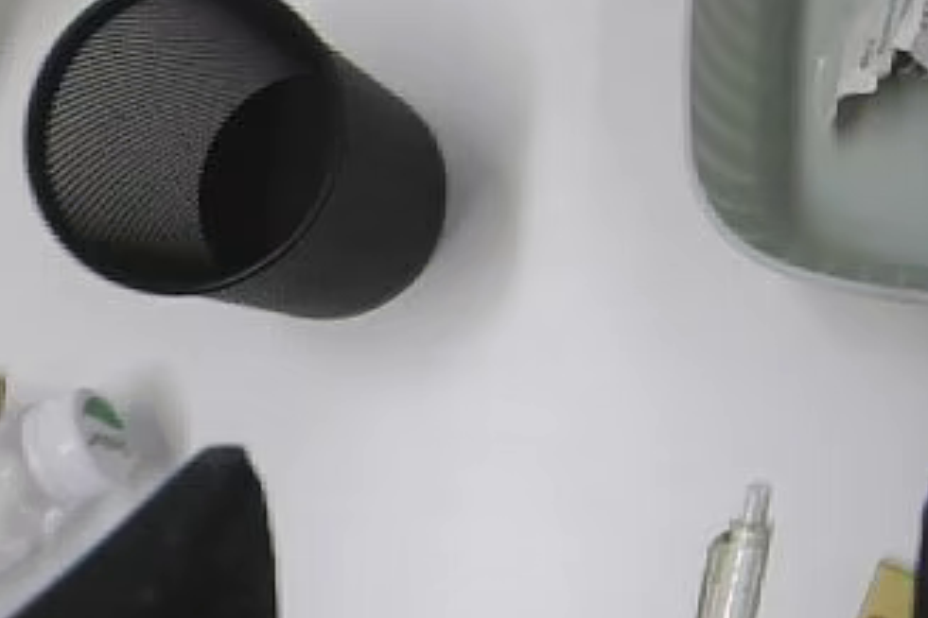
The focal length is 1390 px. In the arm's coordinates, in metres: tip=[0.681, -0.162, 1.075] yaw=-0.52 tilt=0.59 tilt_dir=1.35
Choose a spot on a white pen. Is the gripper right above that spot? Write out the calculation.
White pen: at (736, 557)
Going straight down, the gripper lands at: (775, 467)
Gap right in the image ≈ -0.012 m
Gap up in the image ≈ -0.025 m
Image right, in the arm's axes = (cos(yaw), sin(yaw)) = (cos(-0.52), sin(-0.52)) = (0.868, -0.497)
Image up, in the arm's axes = (-sin(yaw), cos(yaw)) = (0.497, 0.868)
Move = gap right · image right + gap up · image up = -0.012 · (0.868, -0.497) + (-0.025) · (0.497, 0.868) = (-0.023, -0.016) m
Goal = tip + move = (0.681, -0.162) + (-0.023, -0.016) = (0.658, -0.178) m
Distance to move = √((-0.023)² + (-0.016)²) = 0.028 m
Lined up (within 0.02 m)? 0.028 ≥ 0.02, so no
